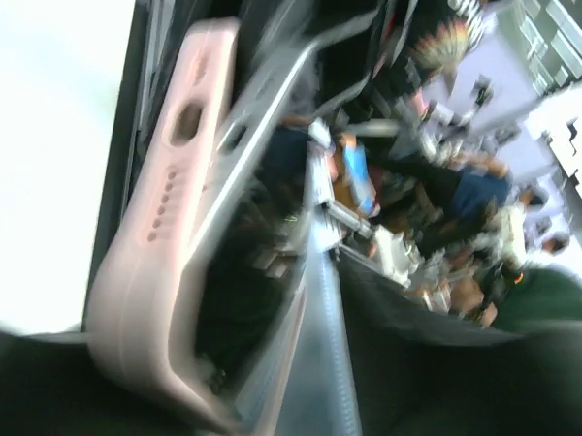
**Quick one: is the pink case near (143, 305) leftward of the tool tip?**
Yes.

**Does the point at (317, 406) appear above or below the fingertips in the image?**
Below.

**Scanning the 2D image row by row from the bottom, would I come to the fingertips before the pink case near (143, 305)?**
No.

